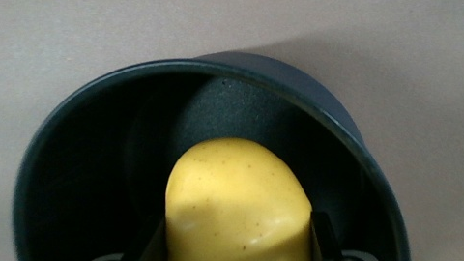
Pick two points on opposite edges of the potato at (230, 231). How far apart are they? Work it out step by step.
Physical size ~ 5.6 cm
Endpoints: (166, 231), (309, 231)
Apparent size = 309 - 166 = 143 px
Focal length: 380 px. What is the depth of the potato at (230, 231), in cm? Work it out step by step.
Depth = focal length * physical size / apparent size = 380 * 5.6 / 143 = 14.9 cm
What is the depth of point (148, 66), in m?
0.137
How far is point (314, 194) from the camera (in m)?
0.223
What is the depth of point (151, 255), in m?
0.130
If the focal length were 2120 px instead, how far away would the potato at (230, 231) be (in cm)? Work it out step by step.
Depth = focal length * physical size / apparent size = 2120 * 5.6 / 143 = 83.0 cm
